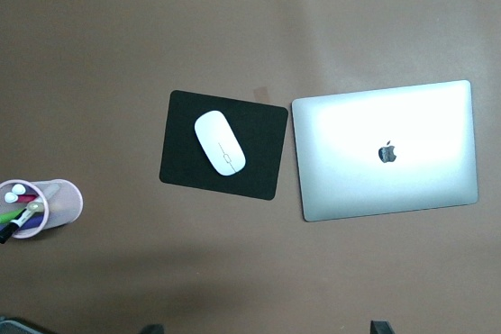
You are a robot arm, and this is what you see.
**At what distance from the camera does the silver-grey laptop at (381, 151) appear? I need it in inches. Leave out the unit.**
23.4

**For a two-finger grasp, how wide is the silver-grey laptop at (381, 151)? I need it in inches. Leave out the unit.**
8.2

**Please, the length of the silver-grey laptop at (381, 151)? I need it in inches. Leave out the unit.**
11.9

